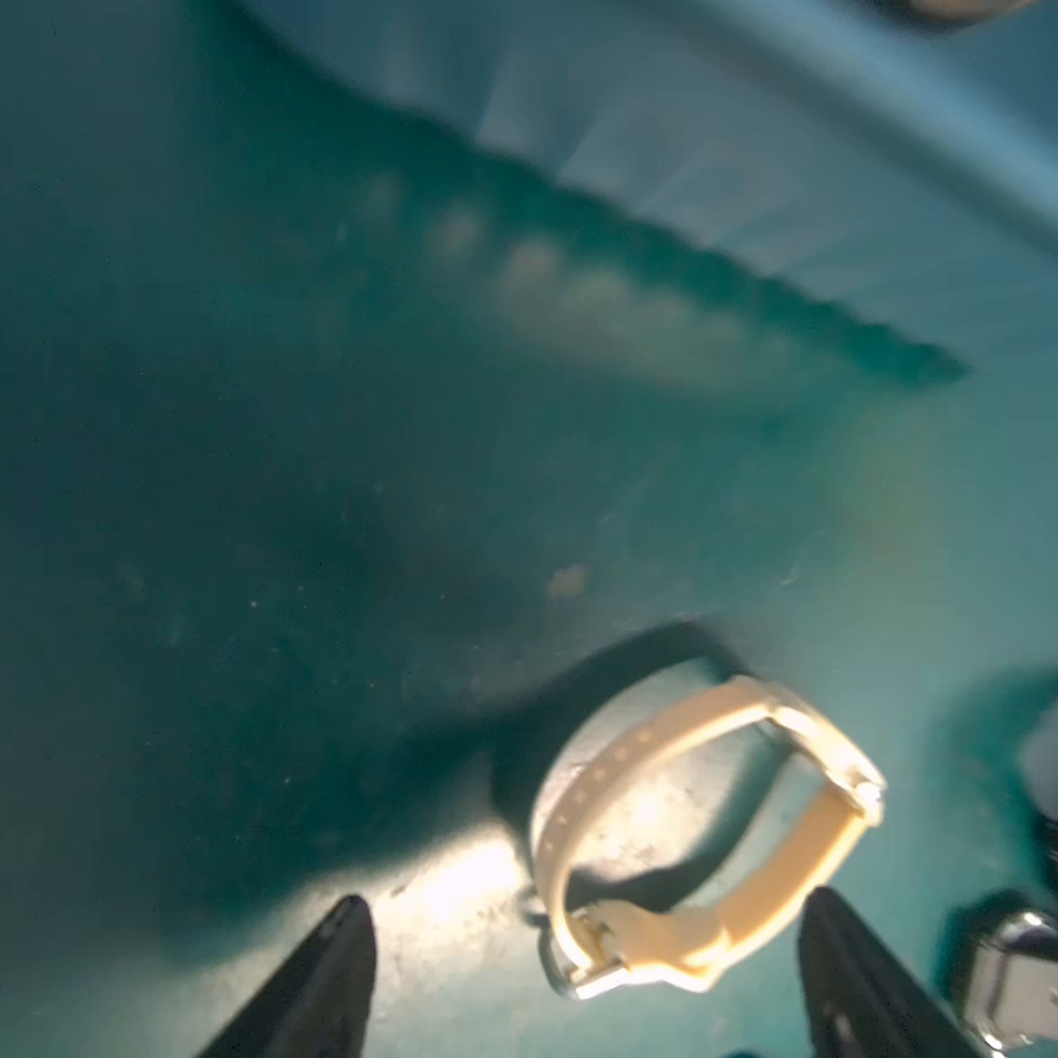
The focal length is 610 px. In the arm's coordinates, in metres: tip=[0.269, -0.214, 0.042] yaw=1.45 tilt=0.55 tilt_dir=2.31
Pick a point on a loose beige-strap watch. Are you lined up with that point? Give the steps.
Loose beige-strap watch: at (656, 741)
Where the gripper would land: (535, 806)
Gap right in the image ≈ 0.023 m
Gap up in the image ≈ 0.012 m
Image right, in the arm's axes = (cos(yaw), sin(yaw)) = (cos(1.45), sin(1.45)) = (0.121, 0.993)
Image up, in the arm's axes = (-sin(yaw), cos(yaw)) = (-0.993, 0.121)
Move = gap right * image right + gap up * image up = 0.023 * (0.121, 0.993) + 0.012 * (-0.993, 0.121) = (-0.009, 0.024) m
Target = tip + move = (0.269, -0.214) + (-0.009, 0.024) = (0.260, -0.190) m
Distance to move = sqrt((-0.009)^2 + 0.024^2) = 0.026 m
Lined up (within 0.02 m)? 0.026 >= 0.02, so no
